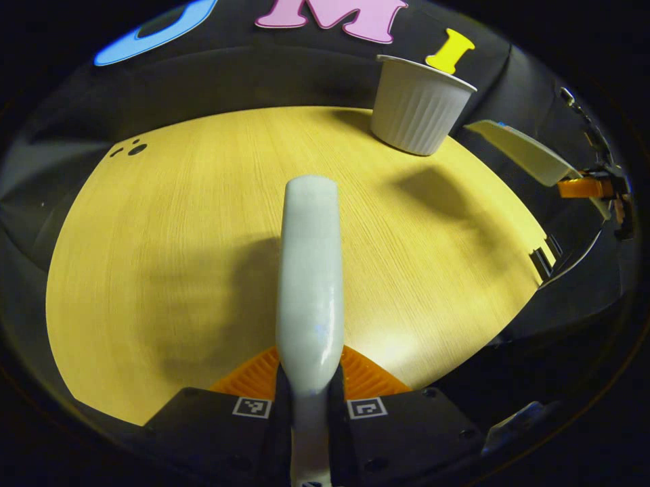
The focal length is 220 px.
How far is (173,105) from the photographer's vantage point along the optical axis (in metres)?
0.345

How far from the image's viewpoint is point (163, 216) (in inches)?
8.66

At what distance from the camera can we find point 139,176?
257 millimetres

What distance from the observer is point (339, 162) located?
325mm

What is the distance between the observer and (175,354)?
13.9 centimetres

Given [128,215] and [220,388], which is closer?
[220,388]

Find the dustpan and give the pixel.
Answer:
(521, 152)

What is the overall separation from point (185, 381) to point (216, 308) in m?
0.092

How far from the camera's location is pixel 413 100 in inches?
11.81

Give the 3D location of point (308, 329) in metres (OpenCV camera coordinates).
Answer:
(-0.008, 0.048, 0.099)

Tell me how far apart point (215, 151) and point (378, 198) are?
28.6 cm

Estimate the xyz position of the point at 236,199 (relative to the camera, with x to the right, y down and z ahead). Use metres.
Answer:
(-0.111, -0.064, 0.252)

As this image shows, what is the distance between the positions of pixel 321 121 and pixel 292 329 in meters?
0.485

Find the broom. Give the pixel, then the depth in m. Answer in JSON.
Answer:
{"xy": [311, 270], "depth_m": 0.114}

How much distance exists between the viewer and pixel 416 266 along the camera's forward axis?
23.3 centimetres

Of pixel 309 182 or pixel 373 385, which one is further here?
pixel 309 182

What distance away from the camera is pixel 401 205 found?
11.34 inches

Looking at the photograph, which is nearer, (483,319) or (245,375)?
(245,375)

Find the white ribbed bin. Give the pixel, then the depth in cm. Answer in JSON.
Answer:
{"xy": [419, 105], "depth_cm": 30.2}

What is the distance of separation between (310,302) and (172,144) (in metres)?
0.454

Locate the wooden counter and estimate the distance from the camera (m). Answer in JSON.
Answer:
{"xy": [158, 270], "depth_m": 0.181}
